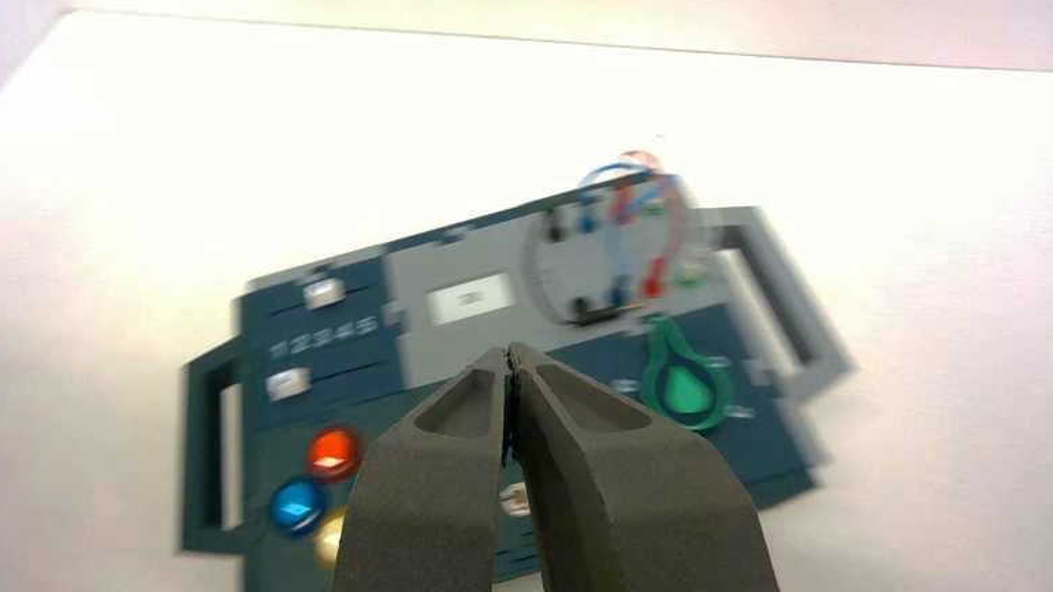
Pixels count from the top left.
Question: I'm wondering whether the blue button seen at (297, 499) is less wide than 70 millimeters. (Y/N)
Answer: Y

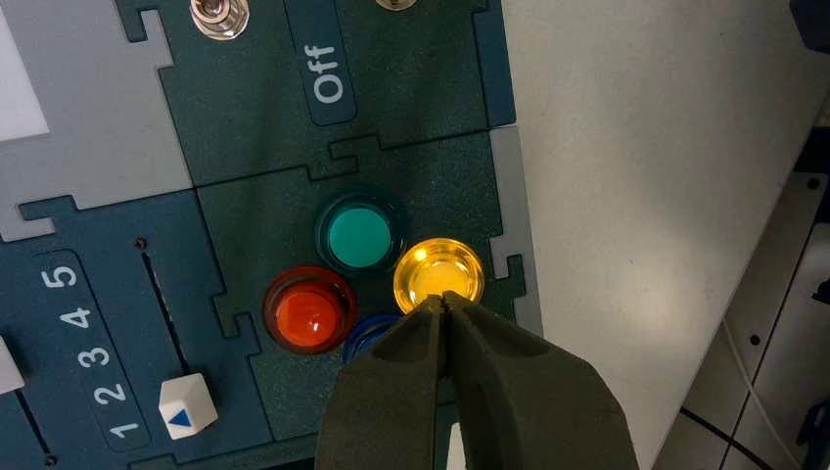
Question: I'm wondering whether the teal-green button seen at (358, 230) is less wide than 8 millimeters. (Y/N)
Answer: N

